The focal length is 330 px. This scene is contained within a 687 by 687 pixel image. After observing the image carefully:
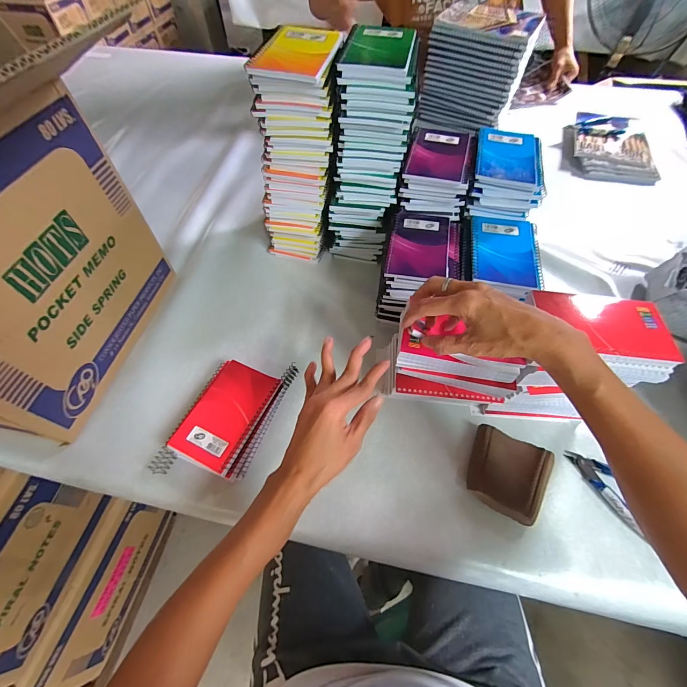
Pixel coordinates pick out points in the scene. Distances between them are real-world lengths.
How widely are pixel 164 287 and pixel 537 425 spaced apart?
1.977ft

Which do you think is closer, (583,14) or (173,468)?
(173,468)

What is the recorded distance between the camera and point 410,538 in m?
0.364

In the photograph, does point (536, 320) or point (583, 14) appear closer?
point (536, 320)

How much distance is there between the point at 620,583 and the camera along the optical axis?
346 millimetres

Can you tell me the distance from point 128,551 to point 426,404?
87.7cm

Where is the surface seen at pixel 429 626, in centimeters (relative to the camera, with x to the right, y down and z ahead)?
(11.7, 38.5, 44.3)

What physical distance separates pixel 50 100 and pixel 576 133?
1.021 meters

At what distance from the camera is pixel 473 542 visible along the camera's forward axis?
35.8 centimetres

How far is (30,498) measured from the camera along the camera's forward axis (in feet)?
1.744

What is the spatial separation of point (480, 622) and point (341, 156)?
0.654 meters

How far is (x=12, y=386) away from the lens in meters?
0.331

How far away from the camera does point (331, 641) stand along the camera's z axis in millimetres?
447

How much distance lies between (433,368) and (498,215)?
274 millimetres

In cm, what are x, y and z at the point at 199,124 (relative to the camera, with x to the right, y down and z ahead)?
(-38.6, -58.9, 87.8)

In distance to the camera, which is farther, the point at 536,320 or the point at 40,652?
the point at 40,652

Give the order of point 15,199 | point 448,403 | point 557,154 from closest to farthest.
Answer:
1. point 15,199
2. point 448,403
3. point 557,154

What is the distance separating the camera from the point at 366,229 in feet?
1.809

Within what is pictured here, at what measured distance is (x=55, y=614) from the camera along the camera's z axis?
63.7 cm

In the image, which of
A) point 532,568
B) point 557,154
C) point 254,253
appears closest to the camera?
point 532,568

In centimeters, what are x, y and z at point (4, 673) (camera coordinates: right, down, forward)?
(-57.7, 56.0, 55.4)

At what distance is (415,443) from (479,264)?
0.251m

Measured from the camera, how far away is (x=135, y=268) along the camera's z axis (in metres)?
0.474
